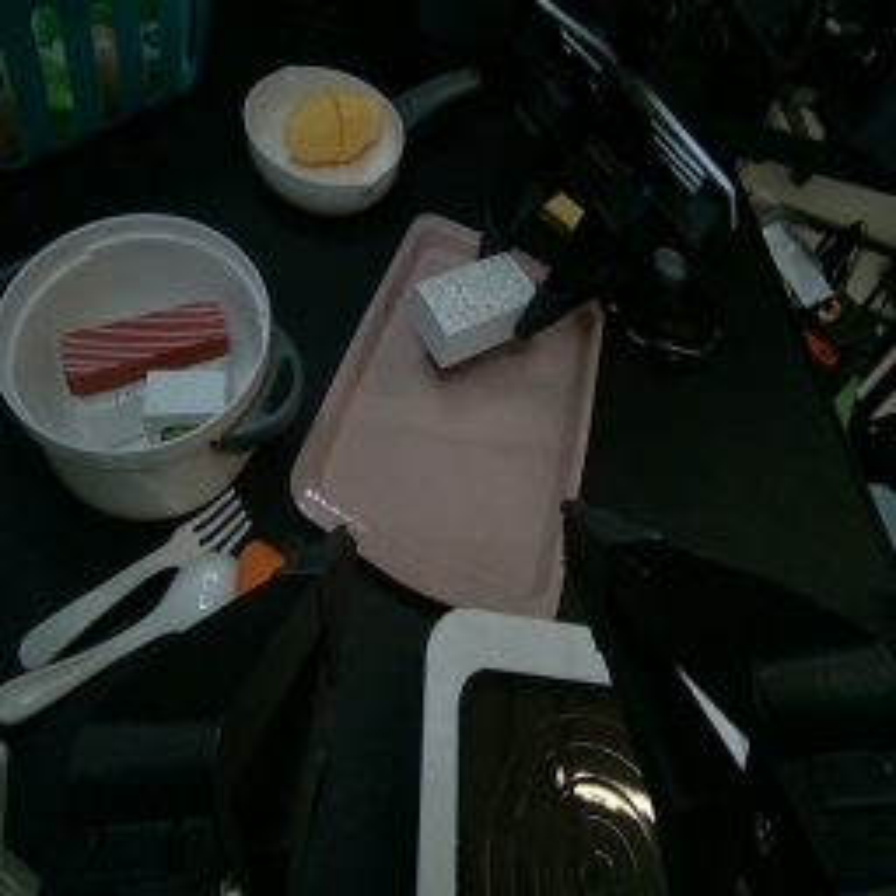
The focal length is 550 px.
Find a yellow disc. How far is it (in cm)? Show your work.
Location: (323, 131)
Opposite edges: (285, 127), (383, 127)
Span in pixels = 383 - 285 = 98 px
Physical span ≈ 8.0 cm
Distance from the camera = focal length × physical span / span in pixels = 550 × 8.0 / 98 = 44.9 cm
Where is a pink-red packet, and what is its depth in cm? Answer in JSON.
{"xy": [141, 344], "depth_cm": 29.5}
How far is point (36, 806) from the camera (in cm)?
22.0
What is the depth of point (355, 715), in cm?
26.3
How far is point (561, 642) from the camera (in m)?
0.26
